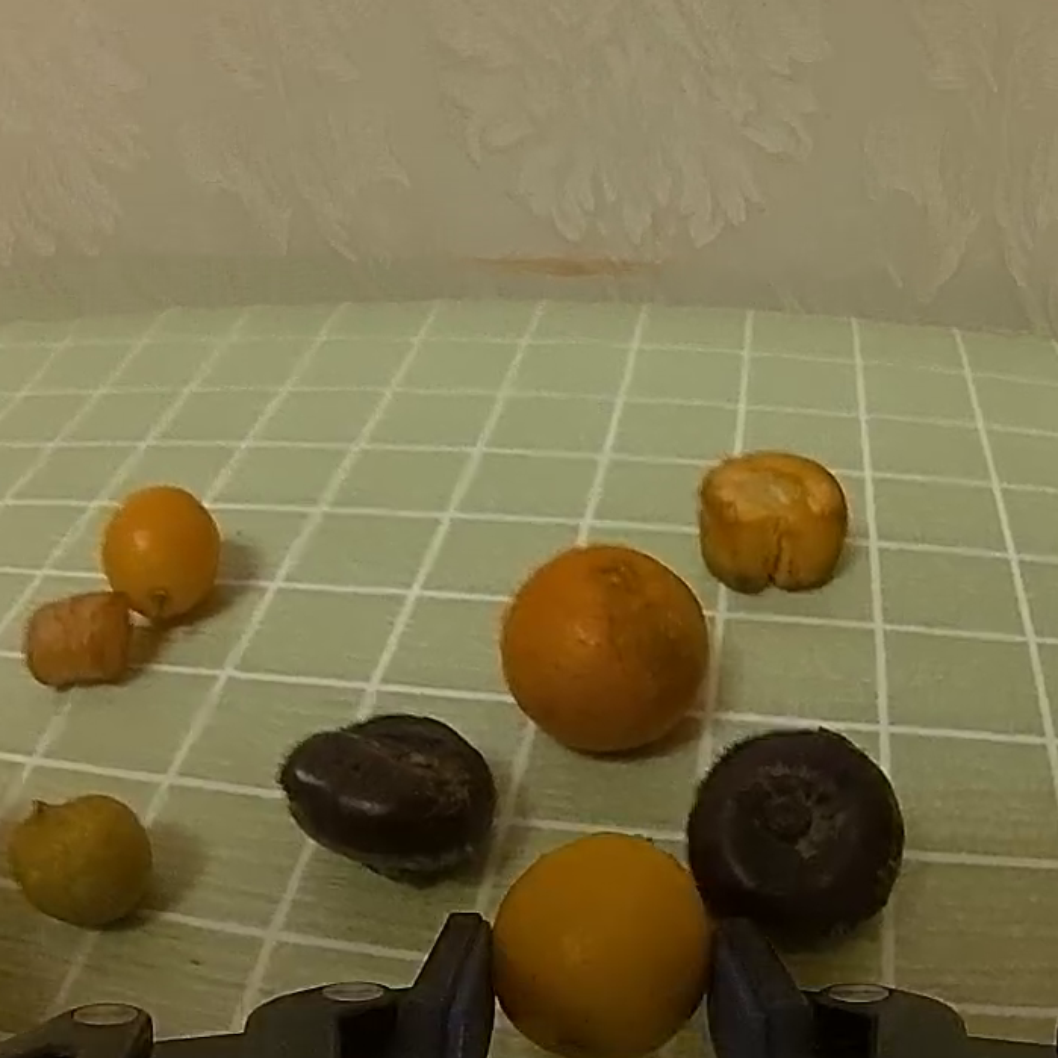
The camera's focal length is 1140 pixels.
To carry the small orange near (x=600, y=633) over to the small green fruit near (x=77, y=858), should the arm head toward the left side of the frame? yes
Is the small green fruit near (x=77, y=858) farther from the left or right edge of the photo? right
